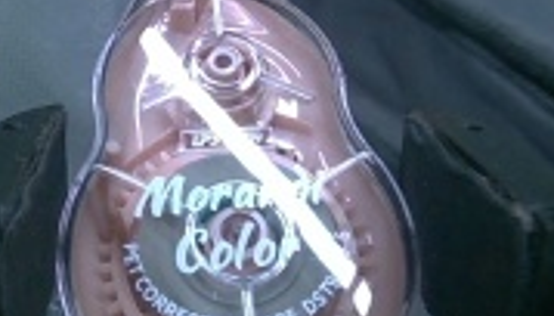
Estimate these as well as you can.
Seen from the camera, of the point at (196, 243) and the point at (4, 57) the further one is the point at (4, 57).
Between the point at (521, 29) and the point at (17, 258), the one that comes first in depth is the point at (17, 258).
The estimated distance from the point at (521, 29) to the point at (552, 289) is 9 centimeters.
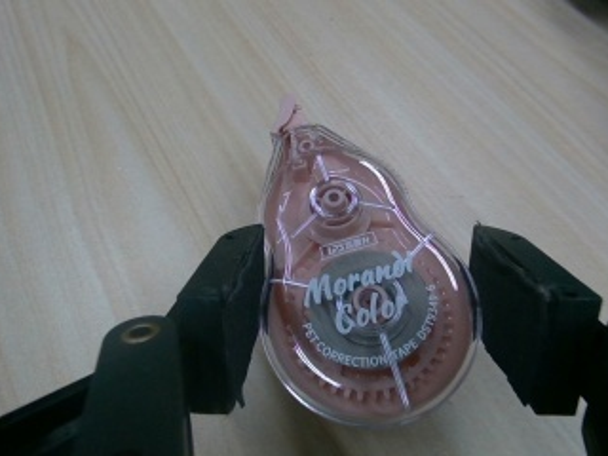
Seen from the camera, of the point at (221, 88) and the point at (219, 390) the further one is the point at (221, 88).
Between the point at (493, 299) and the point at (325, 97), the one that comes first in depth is the point at (493, 299).
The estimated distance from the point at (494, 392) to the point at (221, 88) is 15 centimeters.
